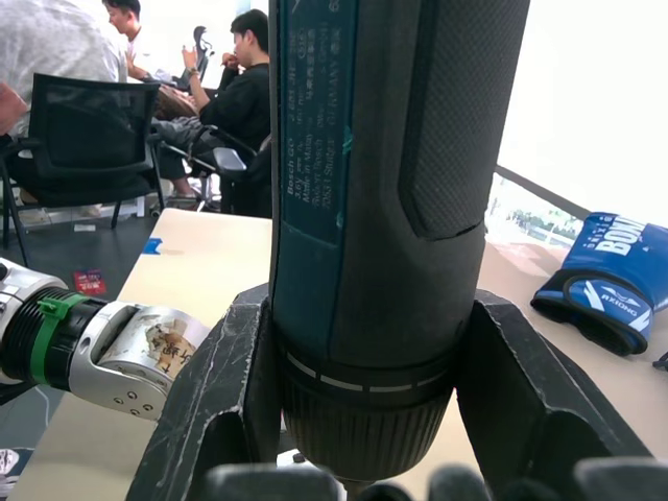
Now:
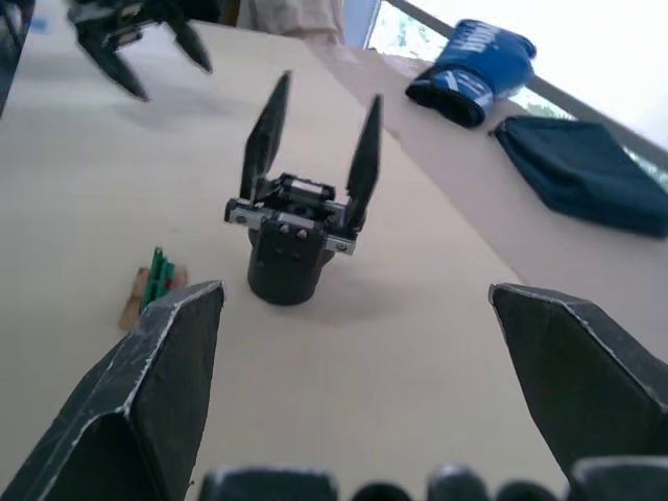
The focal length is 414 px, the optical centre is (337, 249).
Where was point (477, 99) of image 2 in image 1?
[633, 322]
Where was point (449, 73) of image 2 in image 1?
[588, 285]
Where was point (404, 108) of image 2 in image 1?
hidden
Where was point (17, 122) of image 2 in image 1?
hidden
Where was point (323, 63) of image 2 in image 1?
hidden
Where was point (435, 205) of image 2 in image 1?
out of view
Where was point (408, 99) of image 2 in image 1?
[534, 312]
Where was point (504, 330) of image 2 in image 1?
on the gripper
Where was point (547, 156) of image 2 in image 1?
out of view
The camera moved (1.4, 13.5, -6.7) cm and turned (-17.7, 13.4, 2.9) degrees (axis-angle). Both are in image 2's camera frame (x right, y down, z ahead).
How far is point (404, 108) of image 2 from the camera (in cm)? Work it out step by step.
Match in image 1: hidden, so can't triangulate
Depth by eye ≈ 60.5 cm
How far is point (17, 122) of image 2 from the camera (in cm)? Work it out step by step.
Match in image 1: hidden, so can't triangulate
Depth by eye ≈ 33.2 cm
